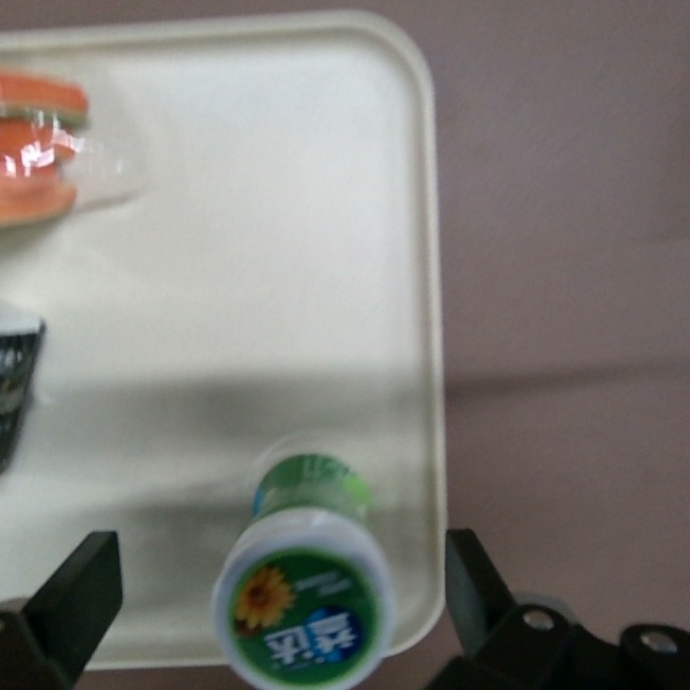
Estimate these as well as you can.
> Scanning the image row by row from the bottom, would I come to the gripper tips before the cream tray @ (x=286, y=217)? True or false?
True.
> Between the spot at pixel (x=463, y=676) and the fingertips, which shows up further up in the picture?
The fingertips are further up in the picture.
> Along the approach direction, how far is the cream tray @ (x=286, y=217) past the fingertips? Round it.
9 centimetres.
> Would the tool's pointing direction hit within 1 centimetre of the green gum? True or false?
False.
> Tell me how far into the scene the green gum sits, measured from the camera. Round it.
16 centimetres.
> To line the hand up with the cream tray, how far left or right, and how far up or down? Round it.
1 centimetre left, 10 centimetres up.
